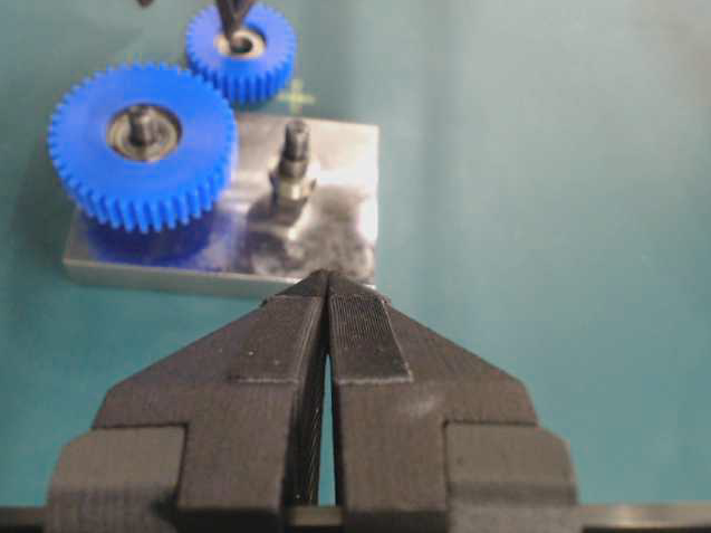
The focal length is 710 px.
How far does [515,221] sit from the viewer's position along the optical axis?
0.39 meters

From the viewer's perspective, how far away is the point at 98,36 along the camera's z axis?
0.42m

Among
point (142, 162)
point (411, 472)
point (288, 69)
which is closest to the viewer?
point (411, 472)

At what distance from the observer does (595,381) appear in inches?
14.00

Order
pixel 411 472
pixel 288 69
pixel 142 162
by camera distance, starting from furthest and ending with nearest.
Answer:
pixel 288 69 > pixel 142 162 > pixel 411 472

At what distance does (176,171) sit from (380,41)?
197 mm

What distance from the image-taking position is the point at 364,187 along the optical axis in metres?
0.37

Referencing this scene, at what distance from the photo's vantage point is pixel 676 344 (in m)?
0.37

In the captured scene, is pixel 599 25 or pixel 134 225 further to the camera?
pixel 599 25

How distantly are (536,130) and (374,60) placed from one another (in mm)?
107

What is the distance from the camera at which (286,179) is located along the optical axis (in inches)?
13.31

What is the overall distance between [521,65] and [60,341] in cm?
31.8

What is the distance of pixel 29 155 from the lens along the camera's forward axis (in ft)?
1.23

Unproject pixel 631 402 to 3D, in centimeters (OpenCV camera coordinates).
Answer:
(13.6, 6.7, 35.3)

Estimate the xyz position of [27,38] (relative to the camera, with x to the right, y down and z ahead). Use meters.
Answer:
(-0.193, -0.134, 0.411)

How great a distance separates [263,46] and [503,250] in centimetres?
18.0

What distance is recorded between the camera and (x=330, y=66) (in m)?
0.43

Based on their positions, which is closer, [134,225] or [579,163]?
[134,225]

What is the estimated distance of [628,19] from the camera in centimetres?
48.7

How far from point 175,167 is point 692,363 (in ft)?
0.90

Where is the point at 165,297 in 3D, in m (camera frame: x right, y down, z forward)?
(-0.093, 0.015, 0.346)

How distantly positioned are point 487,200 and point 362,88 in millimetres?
102
